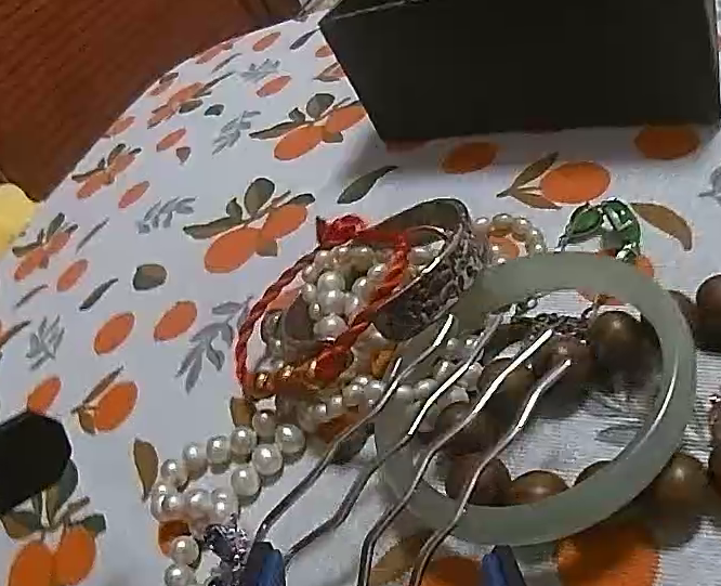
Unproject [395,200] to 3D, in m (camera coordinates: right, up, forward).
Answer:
(0.012, 0.032, 0.228)

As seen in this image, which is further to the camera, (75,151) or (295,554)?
(75,151)

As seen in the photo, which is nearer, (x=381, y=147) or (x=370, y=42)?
(x=370, y=42)

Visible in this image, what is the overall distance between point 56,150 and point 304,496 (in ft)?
3.12

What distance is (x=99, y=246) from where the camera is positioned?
317 millimetres

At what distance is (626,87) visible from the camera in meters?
0.19

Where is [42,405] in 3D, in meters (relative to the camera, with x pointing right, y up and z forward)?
(-0.127, -0.041, 0.243)

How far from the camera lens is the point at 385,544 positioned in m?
0.14

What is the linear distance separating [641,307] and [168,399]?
5.82 inches

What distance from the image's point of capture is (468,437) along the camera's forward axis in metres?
0.14

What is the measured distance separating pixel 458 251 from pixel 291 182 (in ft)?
0.44

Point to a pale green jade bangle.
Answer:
[603, 419]

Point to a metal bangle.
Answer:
(451, 278)

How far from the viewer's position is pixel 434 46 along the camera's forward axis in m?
0.21

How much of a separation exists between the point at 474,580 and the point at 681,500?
1.77 inches

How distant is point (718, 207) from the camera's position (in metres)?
0.17

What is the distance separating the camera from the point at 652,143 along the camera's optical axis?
0.20m

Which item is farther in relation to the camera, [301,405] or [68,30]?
[68,30]

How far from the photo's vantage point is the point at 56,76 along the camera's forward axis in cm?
94.2
